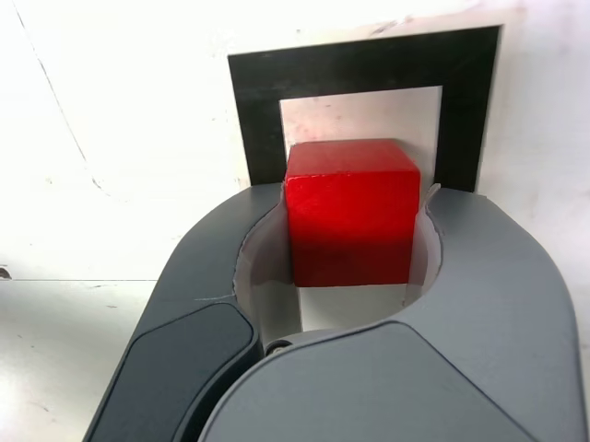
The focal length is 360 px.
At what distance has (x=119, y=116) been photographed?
6.07 inches

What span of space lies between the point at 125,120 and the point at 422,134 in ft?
0.409

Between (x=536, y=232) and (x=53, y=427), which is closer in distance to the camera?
(x=536, y=232)

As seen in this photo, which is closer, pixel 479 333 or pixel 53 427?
pixel 479 333

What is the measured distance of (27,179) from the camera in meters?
0.177

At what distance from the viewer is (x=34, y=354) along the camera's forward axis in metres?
0.256

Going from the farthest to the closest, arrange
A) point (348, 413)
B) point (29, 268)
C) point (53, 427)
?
point (53, 427), point (29, 268), point (348, 413)

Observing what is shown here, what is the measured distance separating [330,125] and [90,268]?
0.157 meters

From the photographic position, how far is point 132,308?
21.7 centimetres

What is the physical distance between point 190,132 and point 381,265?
0.319 ft

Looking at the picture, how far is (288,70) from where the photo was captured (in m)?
0.136

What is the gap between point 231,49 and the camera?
13.5cm

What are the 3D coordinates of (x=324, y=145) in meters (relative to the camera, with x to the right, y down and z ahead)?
(0.012, -0.030, 0.140)

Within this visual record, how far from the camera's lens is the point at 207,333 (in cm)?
6.9

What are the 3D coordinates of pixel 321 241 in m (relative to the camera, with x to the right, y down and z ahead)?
(0.009, 0.006, 0.114)

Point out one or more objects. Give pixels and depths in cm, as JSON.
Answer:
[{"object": "red cube", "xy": [352, 210], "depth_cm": 11.0}]

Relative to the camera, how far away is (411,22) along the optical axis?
12.3 centimetres

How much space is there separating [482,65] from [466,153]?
33mm
